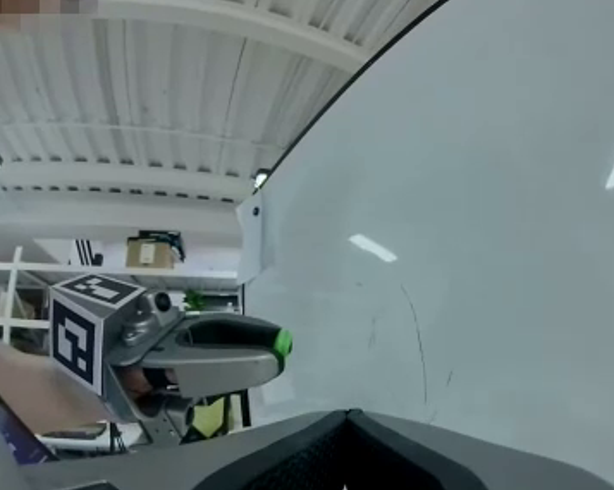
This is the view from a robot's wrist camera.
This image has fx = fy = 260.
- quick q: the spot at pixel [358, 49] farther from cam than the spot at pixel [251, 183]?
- no
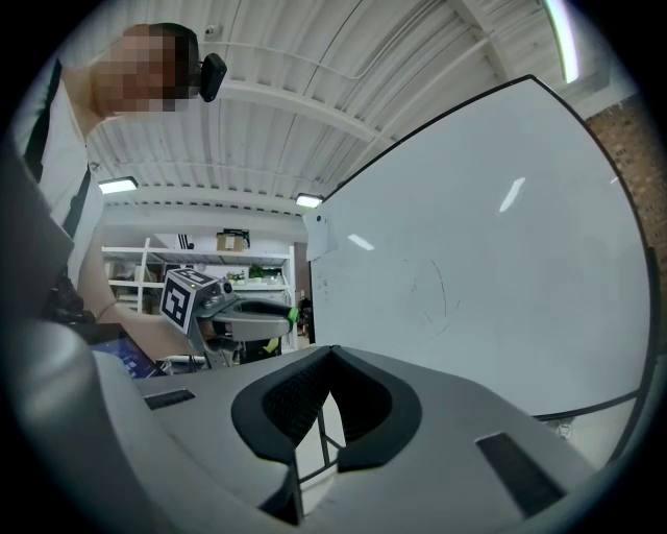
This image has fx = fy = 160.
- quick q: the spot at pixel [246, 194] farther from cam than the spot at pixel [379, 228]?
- yes
